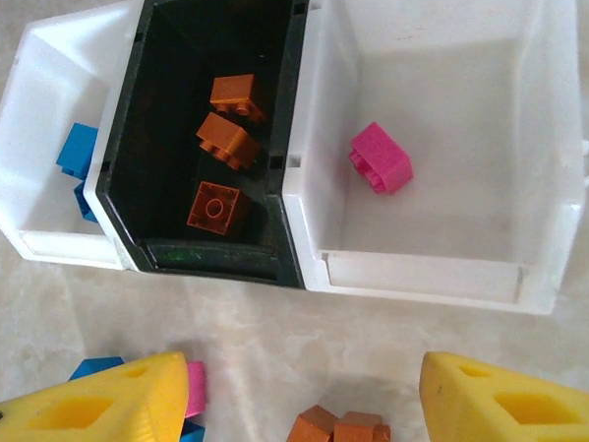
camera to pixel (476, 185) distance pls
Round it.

23 centimeters

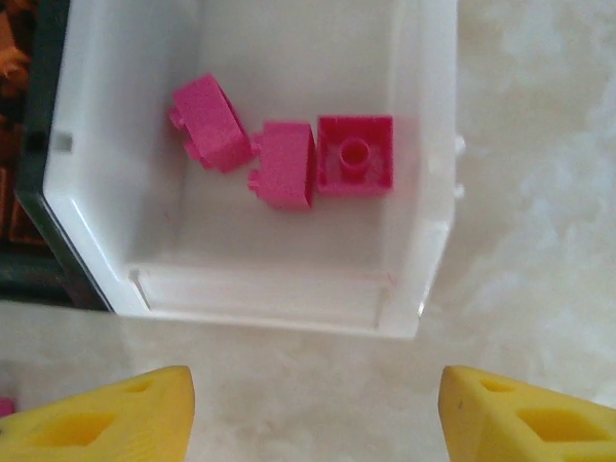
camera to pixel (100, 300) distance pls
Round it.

16 centimeters

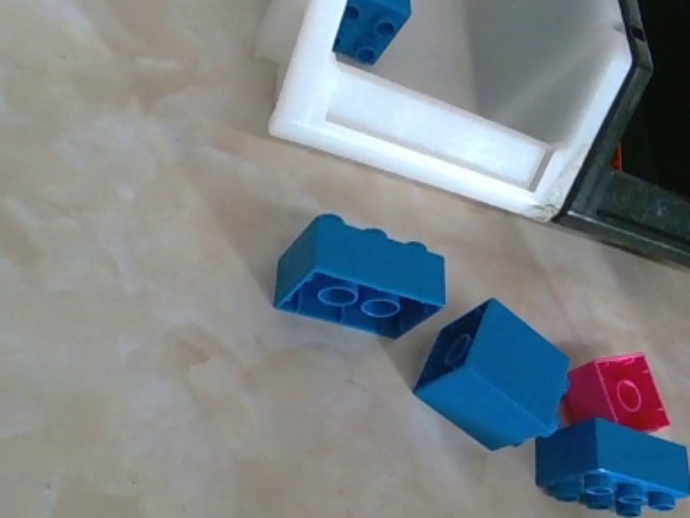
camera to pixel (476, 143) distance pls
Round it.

26 centimeters

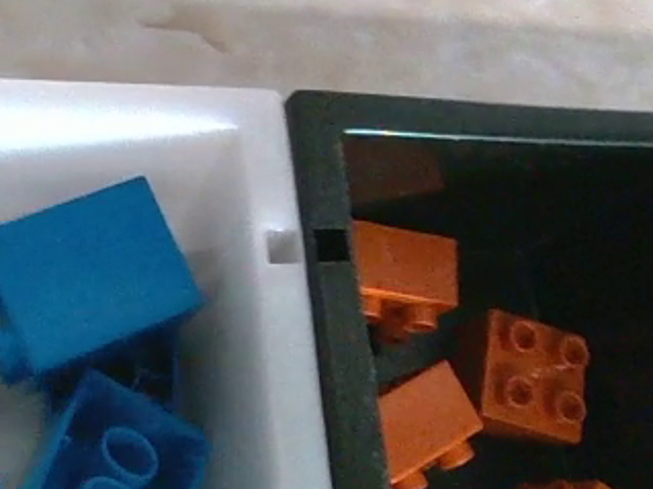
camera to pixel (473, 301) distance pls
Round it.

26 centimeters

